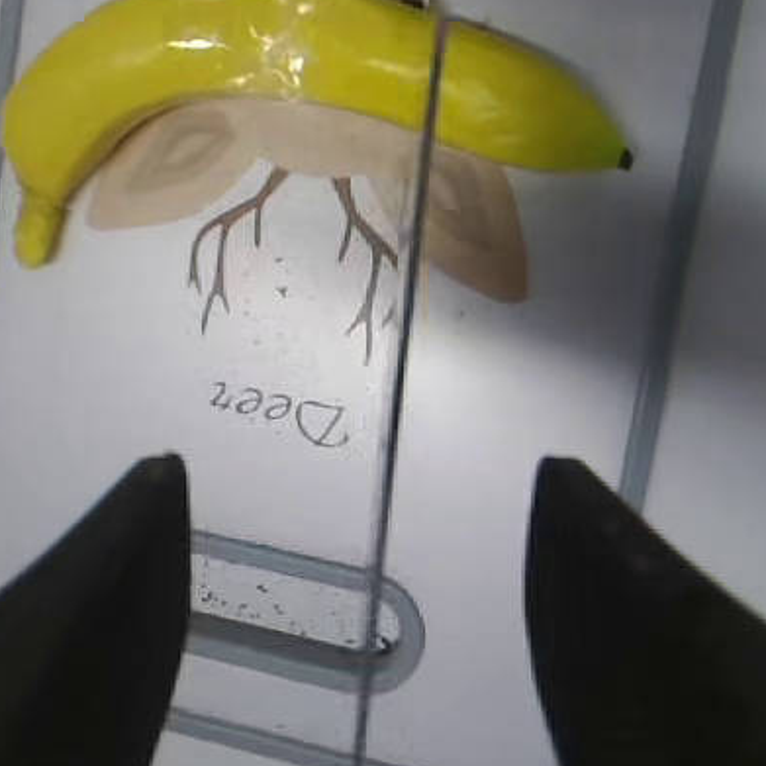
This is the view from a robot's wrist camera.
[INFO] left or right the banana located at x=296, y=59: Left
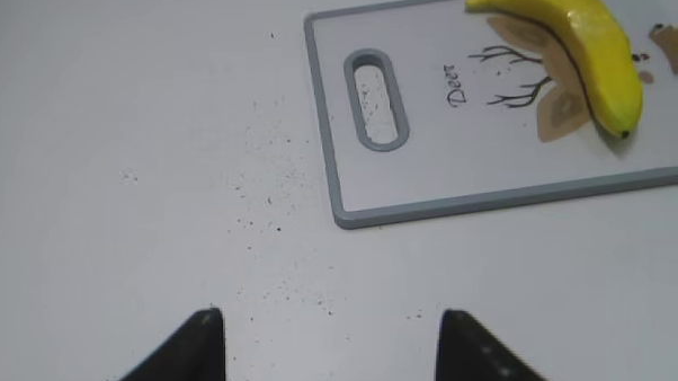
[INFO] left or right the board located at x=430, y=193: Right
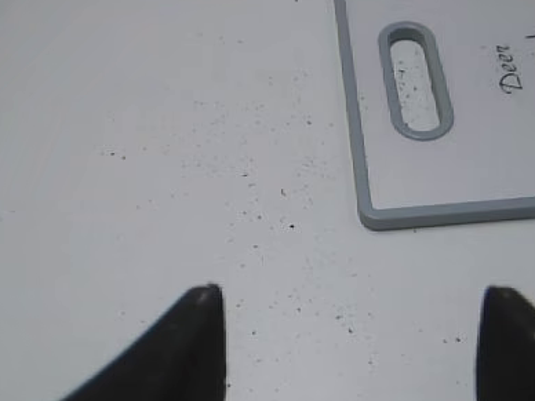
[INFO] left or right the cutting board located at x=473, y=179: Right
